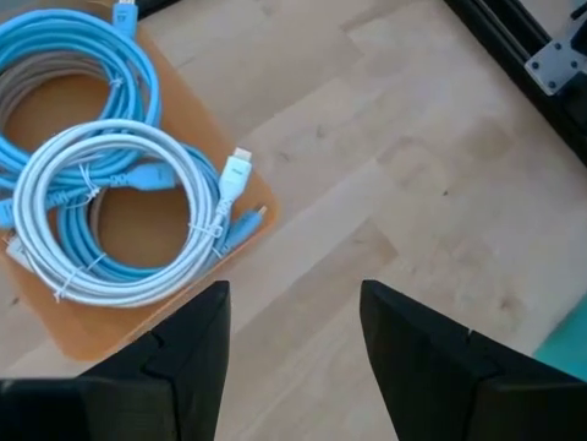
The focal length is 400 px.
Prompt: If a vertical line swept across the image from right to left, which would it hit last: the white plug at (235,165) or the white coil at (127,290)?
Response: the white coil

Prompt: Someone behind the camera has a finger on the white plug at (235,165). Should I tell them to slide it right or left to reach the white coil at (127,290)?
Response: left

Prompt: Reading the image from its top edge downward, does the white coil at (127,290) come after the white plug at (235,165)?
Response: yes

